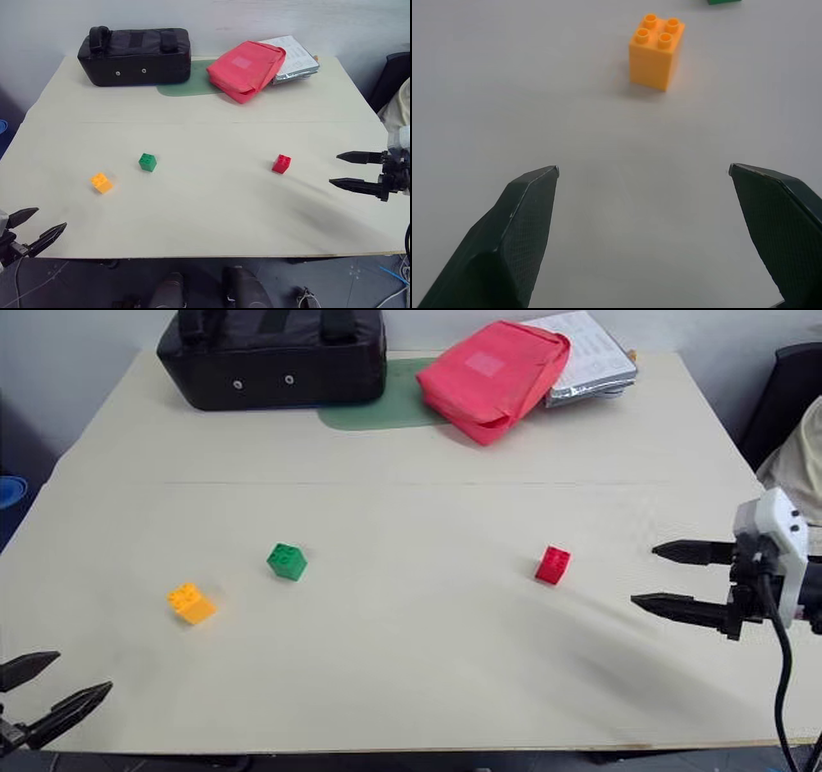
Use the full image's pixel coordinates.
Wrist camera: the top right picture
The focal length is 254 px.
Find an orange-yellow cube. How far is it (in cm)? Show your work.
Pixel: (655, 52)
Edge pixels: (644, 85), (662, 18)
Apparent size = sqrt((662 - 644)^2 + (85 - 18)^2) = 69 px
True size: about 4.6 cm
Distance from the camera = focal length * true size / apparent size = 254 * 4.6 / 69 = 16.9 cm
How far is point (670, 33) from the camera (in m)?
0.162
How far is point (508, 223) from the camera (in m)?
0.060
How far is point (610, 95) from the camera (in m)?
0.188
